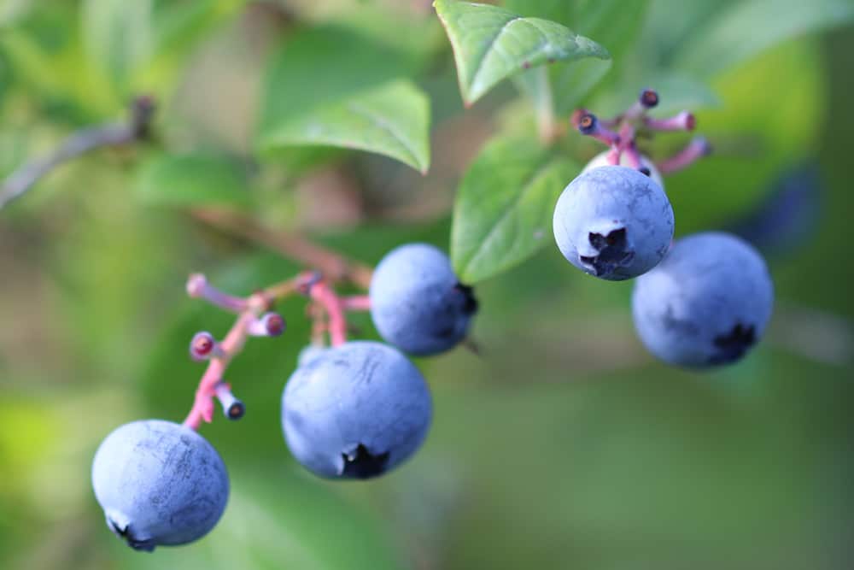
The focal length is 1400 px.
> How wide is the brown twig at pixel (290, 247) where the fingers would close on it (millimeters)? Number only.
3
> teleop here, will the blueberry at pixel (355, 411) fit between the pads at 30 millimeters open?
Yes
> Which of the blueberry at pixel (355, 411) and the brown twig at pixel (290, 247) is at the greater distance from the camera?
brown twig
